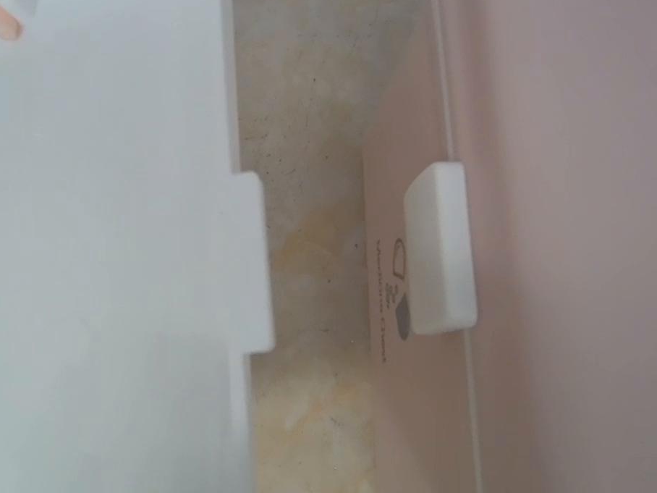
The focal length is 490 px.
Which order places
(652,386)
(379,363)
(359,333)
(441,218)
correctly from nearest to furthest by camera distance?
(652,386), (441,218), (379,363), (359,333)

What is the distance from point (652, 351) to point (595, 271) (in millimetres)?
19

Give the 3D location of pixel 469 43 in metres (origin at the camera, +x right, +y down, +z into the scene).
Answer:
(0.039, -0.054, 0.145)

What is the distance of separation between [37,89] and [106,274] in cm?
6.5

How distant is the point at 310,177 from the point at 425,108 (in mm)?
120

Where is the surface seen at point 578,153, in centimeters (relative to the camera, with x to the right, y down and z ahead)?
(5.9, -2.1, 12.8)

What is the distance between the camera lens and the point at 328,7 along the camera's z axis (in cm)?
30.6

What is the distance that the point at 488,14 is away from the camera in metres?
0.140

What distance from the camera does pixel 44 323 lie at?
0.416 feet

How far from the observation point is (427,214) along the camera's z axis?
5.75 inches

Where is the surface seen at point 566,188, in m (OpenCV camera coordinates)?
(0.055, -0.013, 0.127)

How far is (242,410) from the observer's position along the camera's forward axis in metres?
0.088

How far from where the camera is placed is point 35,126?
0.141 meters

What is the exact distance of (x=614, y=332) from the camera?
121mm

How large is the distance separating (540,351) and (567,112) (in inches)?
2.17

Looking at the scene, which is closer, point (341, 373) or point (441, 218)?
point (441, 218)

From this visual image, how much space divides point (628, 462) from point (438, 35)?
116 mm

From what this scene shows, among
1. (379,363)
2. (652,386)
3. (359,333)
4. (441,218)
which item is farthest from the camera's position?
(359,333)

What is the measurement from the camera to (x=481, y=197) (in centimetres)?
13.8

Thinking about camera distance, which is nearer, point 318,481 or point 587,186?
point 587,186

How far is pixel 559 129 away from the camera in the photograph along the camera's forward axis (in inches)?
5.08

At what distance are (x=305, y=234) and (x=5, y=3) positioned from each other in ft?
0.569

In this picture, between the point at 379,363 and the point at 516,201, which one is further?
the point at 379,363
